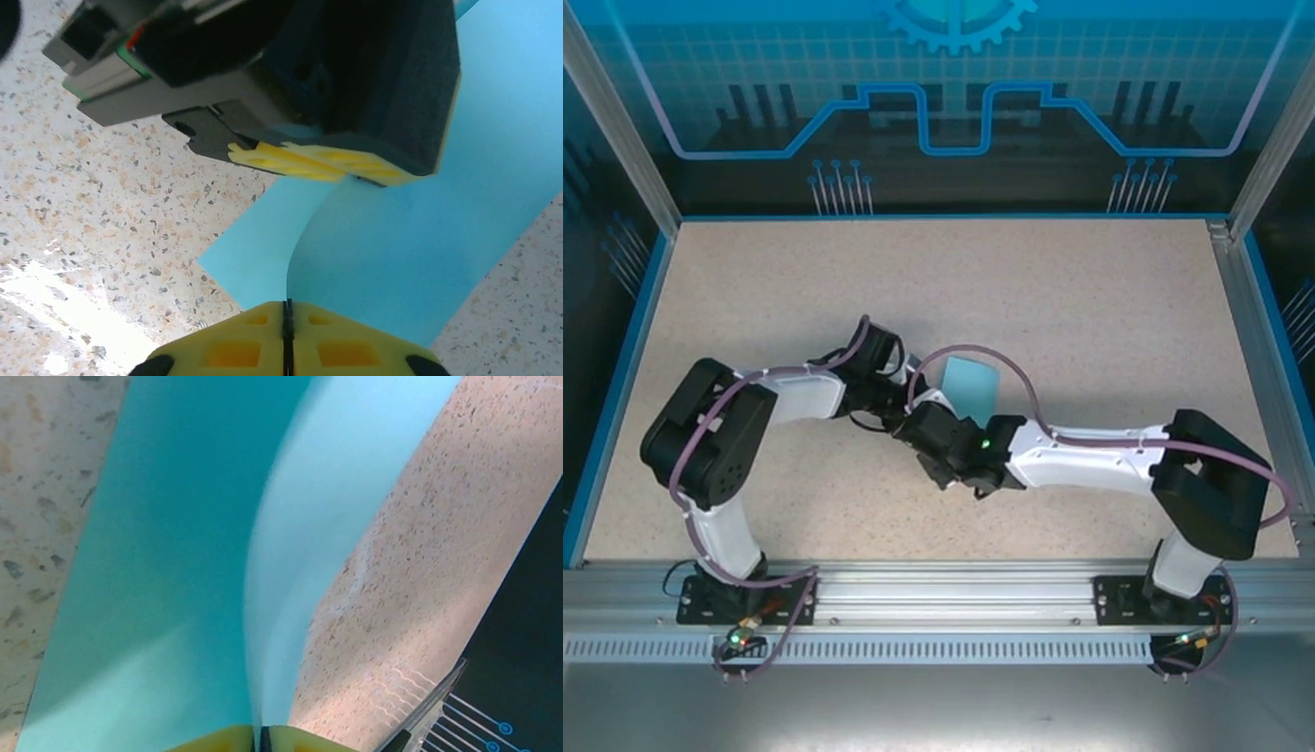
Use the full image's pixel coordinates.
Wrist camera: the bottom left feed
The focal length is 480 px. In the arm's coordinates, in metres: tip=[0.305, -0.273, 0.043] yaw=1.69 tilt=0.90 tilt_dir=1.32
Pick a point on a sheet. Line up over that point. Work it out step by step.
Sheet: at (194, 523)
Going straight down, the gripper lands at: (153, 658)
Error right in the picture ≈ 0.016 m
Error up in the picture ≈ 0.029 m
Picture right, in the arm's axes = (cos(yaw), sin(yaw)) = (cos(1.69), sin(1.69)) = (-0.119, 0.993)
Picture up, in the arm's axes = (-sin(yaw), cos(yaw)) = (-0.993, -0.119)
Move = error right × picture right + error up × picture up = 0.016 × (-0.119, 0.993) + 0.029 × (-0.993, -0.119) = (-0.031, 0.012) m
Target = tip + move = (0.305, -0.273) + (-0.031, 0.012) = (0.274, -0.261) m
Distance to move = √((-0.031)² + 0.012²) = 0.033 m
Lined up to begin with (within 0.02 m)? 0.033 ≥ 0.02, so no
